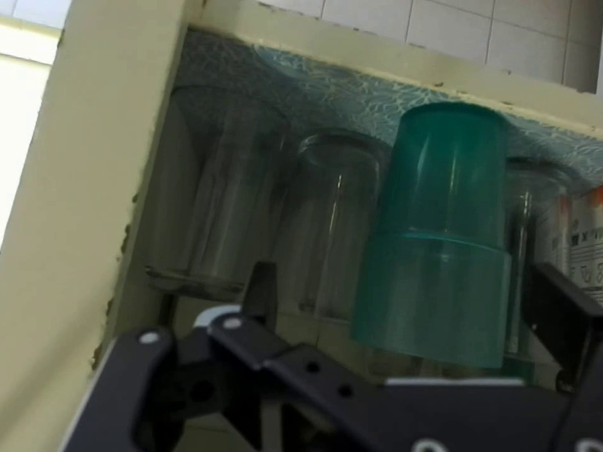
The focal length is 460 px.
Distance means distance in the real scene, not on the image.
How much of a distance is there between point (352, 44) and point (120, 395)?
0.205 metres

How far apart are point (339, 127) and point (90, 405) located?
0.859 feet

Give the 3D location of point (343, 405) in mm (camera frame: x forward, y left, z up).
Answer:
(80, -7, -31)

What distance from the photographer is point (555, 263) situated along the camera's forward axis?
30.9 centimetres

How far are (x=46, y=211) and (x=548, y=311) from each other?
18.8cm

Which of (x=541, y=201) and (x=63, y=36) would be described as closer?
(x=63, y=36)

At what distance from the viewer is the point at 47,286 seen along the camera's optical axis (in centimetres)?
18.5

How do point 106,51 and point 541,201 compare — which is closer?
point 106,51

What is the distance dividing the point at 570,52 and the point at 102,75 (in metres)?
0.627

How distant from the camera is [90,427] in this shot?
8.2 centimetres

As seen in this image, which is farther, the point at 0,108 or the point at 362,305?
the point at 0,108

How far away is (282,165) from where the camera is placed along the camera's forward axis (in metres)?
0.353

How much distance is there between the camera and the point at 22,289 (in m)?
0.184

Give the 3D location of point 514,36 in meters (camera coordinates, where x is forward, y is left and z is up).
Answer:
(0.599, -0.279, 0.248)

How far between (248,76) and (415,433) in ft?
0.776

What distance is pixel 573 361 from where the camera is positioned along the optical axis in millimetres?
129

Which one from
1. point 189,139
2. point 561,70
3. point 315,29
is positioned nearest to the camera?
point 315,29

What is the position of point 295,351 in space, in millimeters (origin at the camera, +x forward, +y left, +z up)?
(96, 1, -26)

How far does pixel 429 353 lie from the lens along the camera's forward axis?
230 mm

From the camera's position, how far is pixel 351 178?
0.335 m

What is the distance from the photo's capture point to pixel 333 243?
0.346m

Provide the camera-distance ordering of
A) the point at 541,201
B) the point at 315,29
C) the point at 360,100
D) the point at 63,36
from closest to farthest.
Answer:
1. the point at 63,36
2. the point at 315,29
3. the point at 360,100
4. the point at 541,201

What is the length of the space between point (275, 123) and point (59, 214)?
0.575ft
